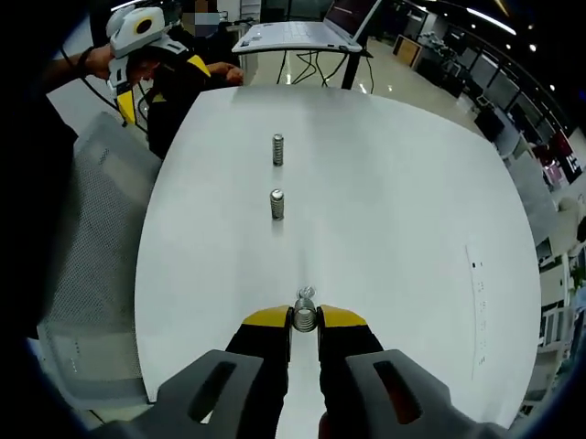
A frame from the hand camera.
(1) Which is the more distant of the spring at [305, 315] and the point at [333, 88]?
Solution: The point at [333, 88], it's more distant.
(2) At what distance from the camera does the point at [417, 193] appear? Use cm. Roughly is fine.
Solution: The depth is 30 centimeters.
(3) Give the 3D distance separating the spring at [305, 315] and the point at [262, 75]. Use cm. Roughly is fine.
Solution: approx 256 centimeters
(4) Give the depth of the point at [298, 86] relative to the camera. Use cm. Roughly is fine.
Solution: It's about 41 centimeters away.
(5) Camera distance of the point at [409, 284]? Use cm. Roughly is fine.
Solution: 24 centimeters or so.
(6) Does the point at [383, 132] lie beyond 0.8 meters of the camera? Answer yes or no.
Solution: No.
